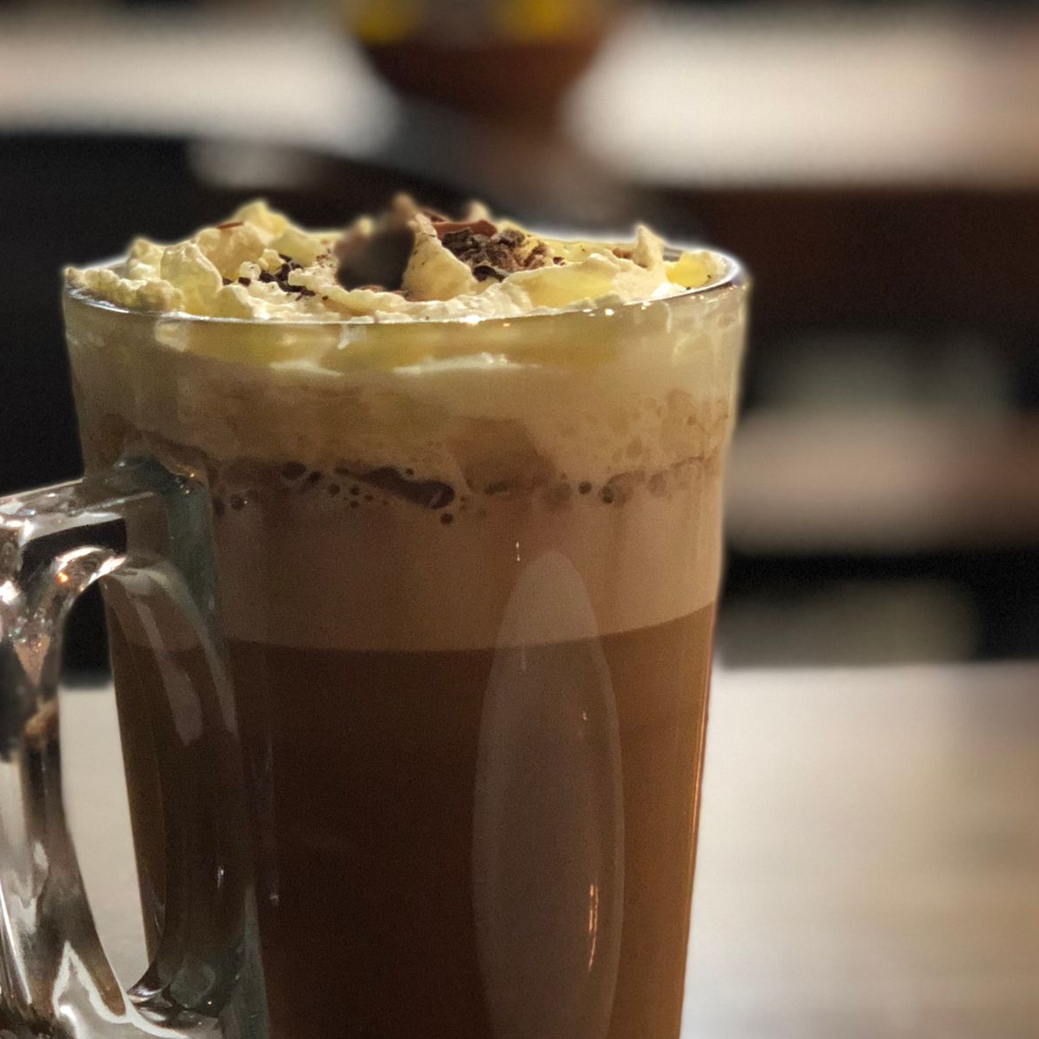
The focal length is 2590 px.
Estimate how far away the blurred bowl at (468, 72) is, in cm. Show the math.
Opposite edges: (362, 50), (602, 42)
Real span ≈ 23.3 cm
Apparent span = √((602 - 362)² + (50 - 42)²) = 240 px
Distance = focal length × real span / apparent span = 2590 × 23.3 / 240 = 251.4 cm
